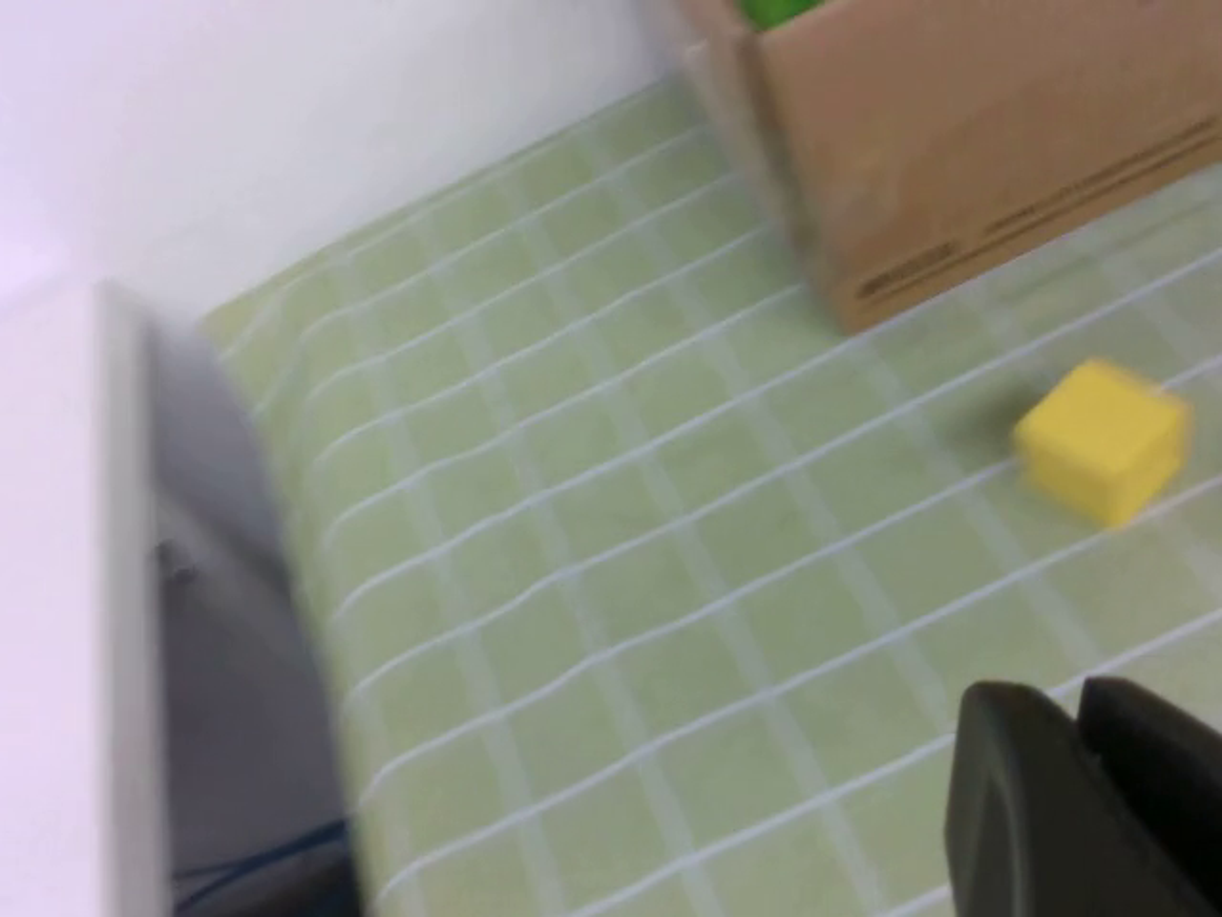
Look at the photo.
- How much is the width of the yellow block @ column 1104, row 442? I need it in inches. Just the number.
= 2.0
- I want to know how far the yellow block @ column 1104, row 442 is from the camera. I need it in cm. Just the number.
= 37.2
